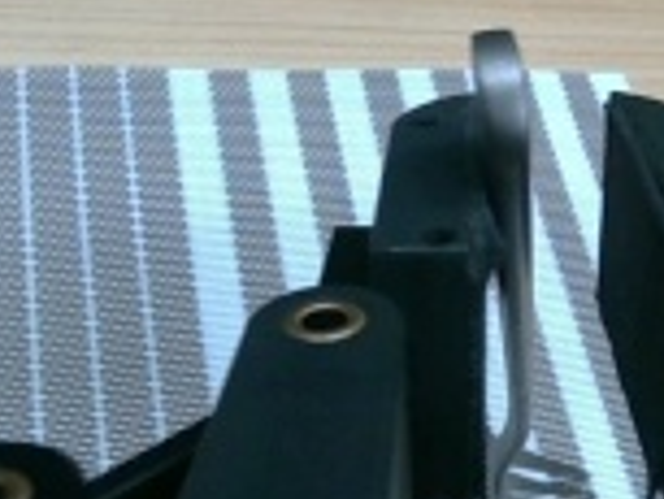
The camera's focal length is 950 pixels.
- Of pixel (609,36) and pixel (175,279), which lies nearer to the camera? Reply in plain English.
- Should be pixel (175,279).
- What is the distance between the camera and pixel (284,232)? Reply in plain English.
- About 10 in.
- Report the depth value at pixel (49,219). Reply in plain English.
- I'd estimate 10 in.
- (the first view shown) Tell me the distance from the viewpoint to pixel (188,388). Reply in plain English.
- That's 9 in.
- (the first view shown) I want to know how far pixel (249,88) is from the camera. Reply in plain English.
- Estimated at 11 in.
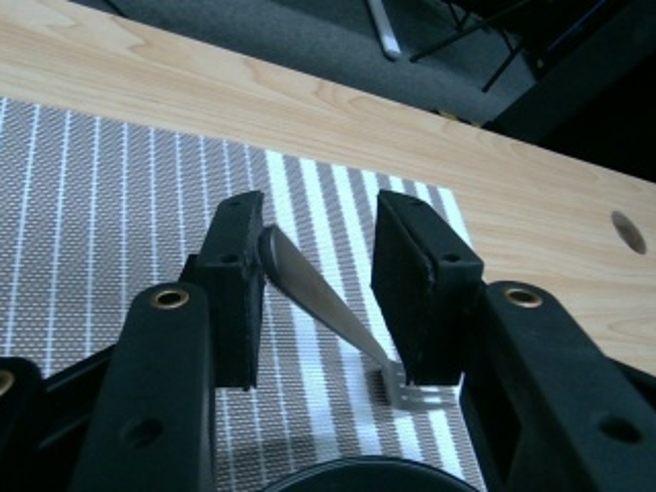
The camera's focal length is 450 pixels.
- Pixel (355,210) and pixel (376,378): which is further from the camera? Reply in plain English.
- I'd go with pixel (355,210).
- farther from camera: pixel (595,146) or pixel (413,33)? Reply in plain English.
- Probably pixel (413,33).
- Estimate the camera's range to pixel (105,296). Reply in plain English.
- Estimated at 7 in.
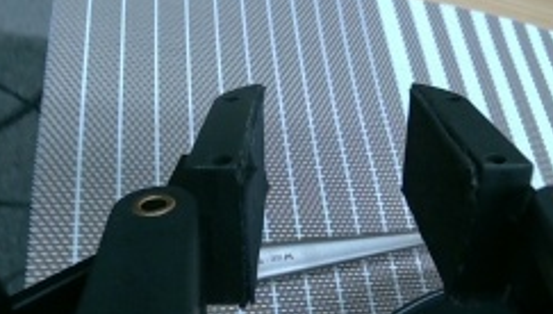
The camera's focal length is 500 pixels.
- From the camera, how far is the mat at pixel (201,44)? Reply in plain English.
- About 8 in.
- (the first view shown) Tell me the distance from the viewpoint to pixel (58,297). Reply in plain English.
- 9 in, roughly.
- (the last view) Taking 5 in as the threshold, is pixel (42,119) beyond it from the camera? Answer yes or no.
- yes
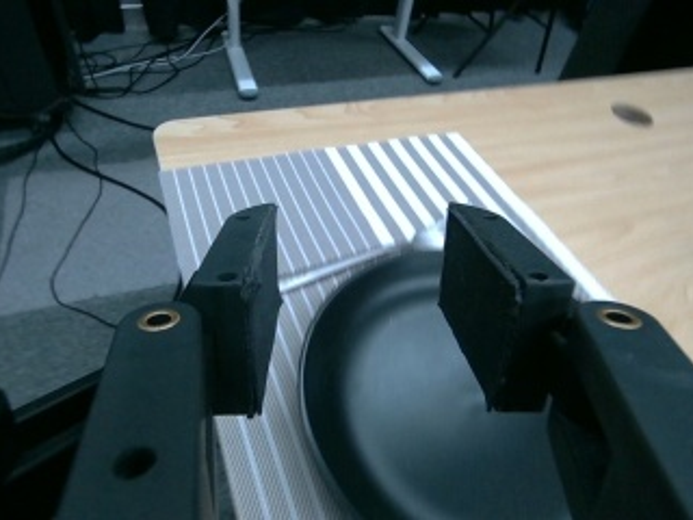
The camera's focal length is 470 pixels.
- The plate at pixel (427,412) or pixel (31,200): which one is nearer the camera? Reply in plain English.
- It's the plate at pixel (427,412).
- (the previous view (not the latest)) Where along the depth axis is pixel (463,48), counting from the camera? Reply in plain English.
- 11 in or so.
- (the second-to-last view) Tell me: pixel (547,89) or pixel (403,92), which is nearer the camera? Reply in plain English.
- Pixel (403,92), it seems.
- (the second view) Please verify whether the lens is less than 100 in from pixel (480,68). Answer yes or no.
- yes
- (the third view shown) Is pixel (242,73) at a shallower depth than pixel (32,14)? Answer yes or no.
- yes
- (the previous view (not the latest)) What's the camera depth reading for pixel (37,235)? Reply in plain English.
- That's 6 in.
